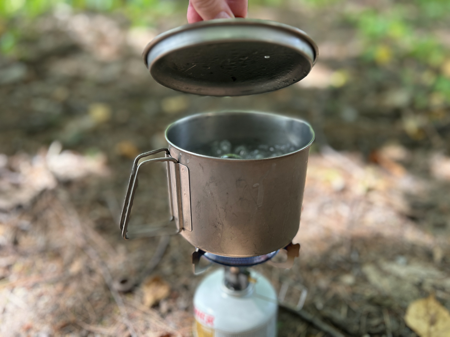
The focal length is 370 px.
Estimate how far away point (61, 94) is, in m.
0.956
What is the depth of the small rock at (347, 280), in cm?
49.2
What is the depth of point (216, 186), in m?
0.295
